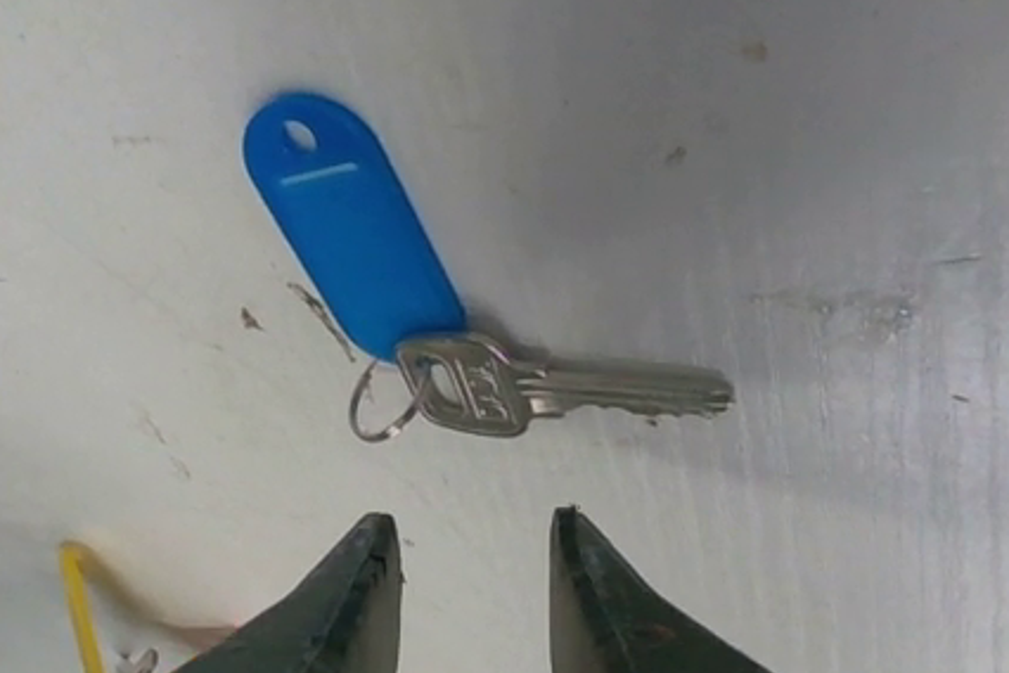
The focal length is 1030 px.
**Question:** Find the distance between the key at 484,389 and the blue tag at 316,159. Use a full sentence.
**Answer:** The actual distance between the key at 484,389 and the blue tag at 316,159 is close to 46 mm.

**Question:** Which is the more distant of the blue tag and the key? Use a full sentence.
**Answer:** Of the blue tag and the key, the one farther from the camera is the key.

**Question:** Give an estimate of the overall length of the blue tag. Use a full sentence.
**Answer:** The maximum extent of the blue tag is roughly 42 mm.

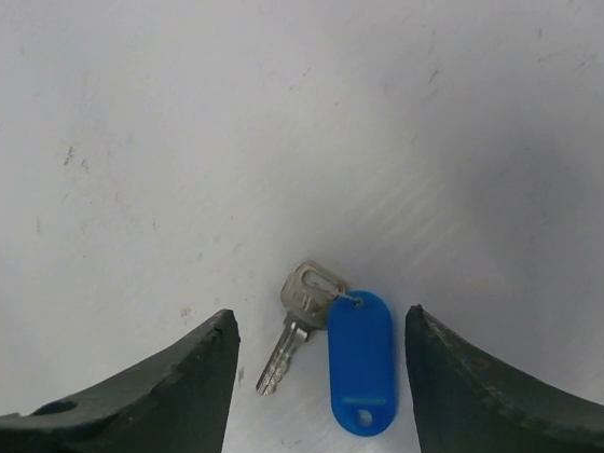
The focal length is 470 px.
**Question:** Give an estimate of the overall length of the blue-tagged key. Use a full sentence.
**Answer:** The maximum extent of the blue-tagged key is roughly 46 mm.

